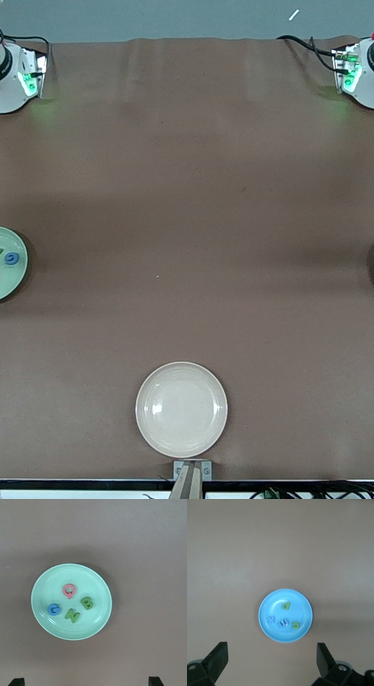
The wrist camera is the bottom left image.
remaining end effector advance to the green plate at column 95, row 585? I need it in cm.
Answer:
36.6 cm.
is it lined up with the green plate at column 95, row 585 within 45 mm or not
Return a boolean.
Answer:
False
